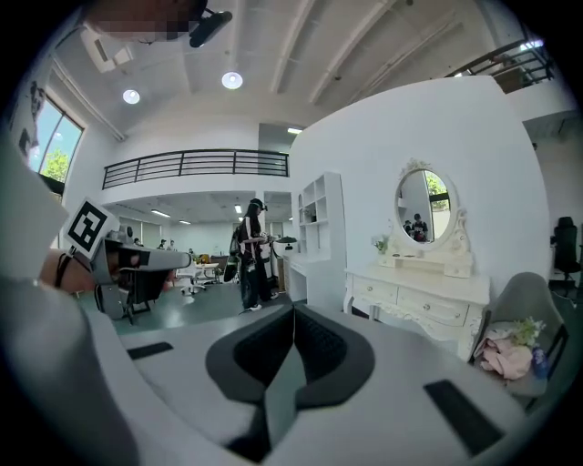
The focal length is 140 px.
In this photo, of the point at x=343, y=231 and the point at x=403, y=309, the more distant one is the point at x=343, y=231.
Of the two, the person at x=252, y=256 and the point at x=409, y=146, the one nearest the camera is the point at x=409, y=146.
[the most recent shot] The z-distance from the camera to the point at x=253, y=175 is three hundred fifty-nine centimetres.
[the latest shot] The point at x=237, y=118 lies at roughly three hundred fifty-four centimetres from the camera.
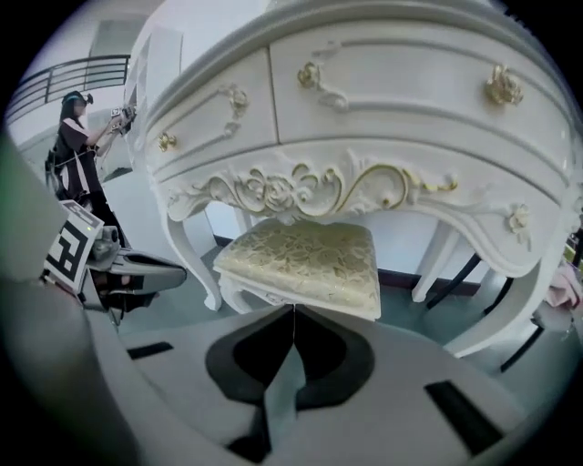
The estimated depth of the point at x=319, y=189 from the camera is thirteen centimetres.
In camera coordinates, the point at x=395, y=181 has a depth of nine centimetres.
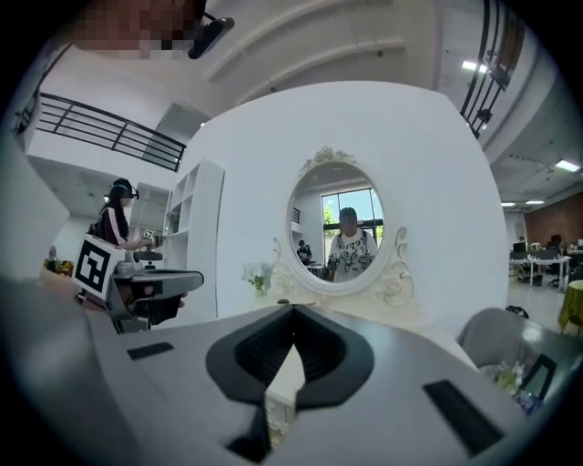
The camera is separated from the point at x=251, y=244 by eighty-four centimetres.
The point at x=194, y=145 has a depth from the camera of two hundred five centimetres.
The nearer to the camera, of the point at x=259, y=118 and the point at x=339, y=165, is the point at x=339, y=165.
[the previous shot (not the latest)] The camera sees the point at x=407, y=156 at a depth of eight centimetres.
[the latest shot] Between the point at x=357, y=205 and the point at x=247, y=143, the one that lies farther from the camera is the point at x=247, y=143.
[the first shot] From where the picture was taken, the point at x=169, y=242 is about four hundred seventy-three centimetres away.
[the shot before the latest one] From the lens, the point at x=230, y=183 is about seventeen centimetres away.
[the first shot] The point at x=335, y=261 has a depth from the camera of one hundred seventy-one centimetres.
